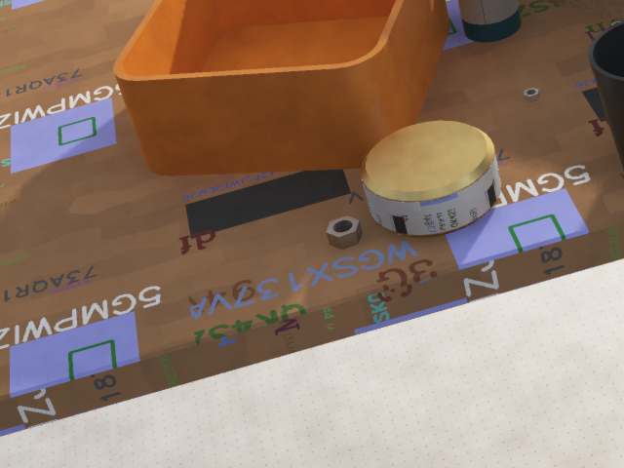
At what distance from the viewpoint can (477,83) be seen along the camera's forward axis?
3.566ft

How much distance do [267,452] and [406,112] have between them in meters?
0.785

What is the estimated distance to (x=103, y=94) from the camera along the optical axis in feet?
3.936

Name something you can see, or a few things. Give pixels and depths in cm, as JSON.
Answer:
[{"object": "can", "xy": [431, 178], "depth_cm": 94.3}, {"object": "bin", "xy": [277, 99], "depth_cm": 101.6}]

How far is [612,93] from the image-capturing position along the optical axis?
0.904m

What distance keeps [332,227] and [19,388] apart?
0.216m

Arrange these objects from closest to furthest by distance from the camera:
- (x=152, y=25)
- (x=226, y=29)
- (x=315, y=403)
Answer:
(x=152, y=25)
(x=226, y=29)
(x=315, y=403)

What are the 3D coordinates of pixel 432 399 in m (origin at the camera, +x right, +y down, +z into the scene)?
(0.137, 0.187, 1.753)

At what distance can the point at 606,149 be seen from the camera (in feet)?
3.238

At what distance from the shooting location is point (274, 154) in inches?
41.16

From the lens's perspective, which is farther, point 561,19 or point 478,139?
point 561,19

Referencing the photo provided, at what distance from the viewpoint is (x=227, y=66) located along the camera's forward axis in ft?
3.882

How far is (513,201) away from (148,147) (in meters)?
0.265

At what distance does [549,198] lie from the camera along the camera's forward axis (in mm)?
959

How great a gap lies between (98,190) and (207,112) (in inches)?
4.20

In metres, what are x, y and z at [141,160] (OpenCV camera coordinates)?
(-0.122, -0.053, 1.107)

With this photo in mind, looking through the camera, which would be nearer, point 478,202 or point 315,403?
point 478,202

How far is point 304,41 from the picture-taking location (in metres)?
1.187
